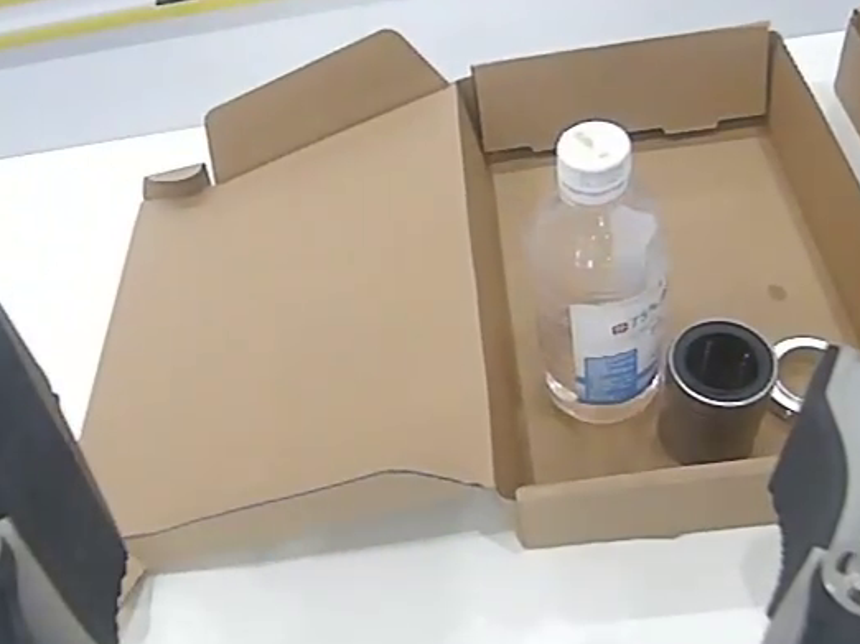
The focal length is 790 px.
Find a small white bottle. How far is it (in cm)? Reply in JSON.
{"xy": [598, 257], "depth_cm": 34.1}
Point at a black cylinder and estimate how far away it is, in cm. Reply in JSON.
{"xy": [722, 366], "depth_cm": 38.6}
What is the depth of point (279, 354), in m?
0.472
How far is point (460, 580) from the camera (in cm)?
40.8
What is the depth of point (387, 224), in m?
0.497
